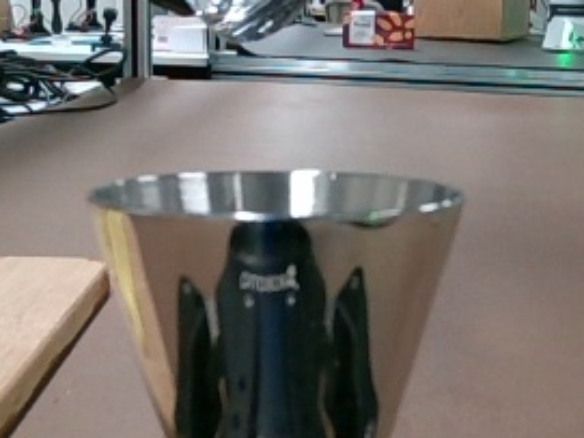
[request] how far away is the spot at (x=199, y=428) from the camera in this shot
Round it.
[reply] about 11 centimetres
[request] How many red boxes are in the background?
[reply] There is one red box in the background.
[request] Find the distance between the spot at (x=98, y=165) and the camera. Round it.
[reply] about 78 centimetres
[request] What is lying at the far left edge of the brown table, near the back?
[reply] A tangle of black cables
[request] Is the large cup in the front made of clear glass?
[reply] No, the large cup in the front is shiny, reflective metal.
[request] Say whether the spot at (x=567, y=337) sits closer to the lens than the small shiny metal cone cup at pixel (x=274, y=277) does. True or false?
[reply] false
